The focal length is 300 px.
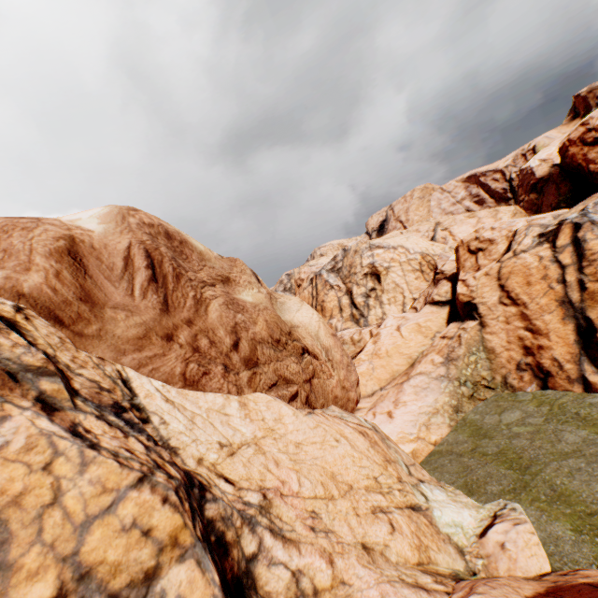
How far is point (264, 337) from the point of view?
40.2ft

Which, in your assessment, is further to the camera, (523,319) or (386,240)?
(386,240)

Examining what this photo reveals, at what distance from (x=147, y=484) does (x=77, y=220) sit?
8429 millimetres

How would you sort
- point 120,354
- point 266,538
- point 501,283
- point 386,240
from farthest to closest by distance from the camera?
1. point 386,240
2. point 501,283
3. point 120,354
4. point 266,538

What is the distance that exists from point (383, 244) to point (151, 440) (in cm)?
3348

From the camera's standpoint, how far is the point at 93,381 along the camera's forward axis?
21.4ft

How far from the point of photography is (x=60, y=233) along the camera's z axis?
8586 mm

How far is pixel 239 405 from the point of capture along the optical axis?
981cm

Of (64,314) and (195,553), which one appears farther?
(64,314)

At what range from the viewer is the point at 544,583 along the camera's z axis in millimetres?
5582

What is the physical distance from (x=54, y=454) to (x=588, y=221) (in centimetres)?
1916

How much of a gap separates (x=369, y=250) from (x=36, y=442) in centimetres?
3466

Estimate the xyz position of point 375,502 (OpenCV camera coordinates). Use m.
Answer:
(2.00, 5.33, 7.84)

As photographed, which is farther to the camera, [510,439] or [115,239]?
[510,439]

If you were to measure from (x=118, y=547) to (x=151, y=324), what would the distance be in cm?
588

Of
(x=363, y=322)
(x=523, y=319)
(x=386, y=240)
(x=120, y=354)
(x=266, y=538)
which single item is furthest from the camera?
(x=386, y=240)

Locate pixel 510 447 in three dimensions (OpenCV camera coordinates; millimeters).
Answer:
(7675, 5371, 10844)

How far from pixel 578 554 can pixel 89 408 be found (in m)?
10.5

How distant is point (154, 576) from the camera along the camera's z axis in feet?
12.8

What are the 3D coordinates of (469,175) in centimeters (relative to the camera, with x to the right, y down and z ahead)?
(4345, -3155, 7619)

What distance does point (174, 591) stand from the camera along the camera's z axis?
3.92m

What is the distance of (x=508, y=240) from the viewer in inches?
674

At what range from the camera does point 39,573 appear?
3.34 metres
